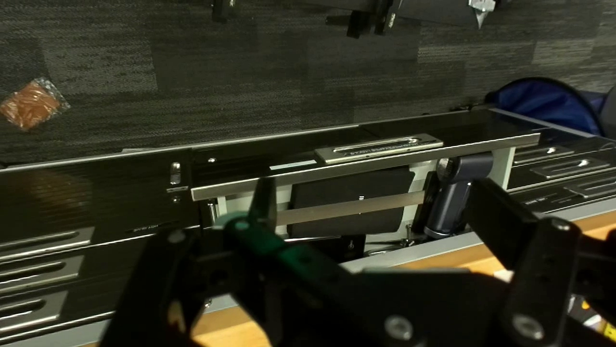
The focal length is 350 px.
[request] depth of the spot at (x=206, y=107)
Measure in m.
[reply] 1.273
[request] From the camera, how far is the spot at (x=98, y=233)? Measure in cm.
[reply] 67.5
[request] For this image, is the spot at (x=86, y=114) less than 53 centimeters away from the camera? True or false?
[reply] false
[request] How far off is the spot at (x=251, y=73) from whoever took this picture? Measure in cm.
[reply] 128.0
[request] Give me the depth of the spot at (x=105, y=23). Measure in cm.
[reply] 109.6
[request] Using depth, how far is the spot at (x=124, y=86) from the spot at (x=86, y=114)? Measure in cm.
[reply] 15.5
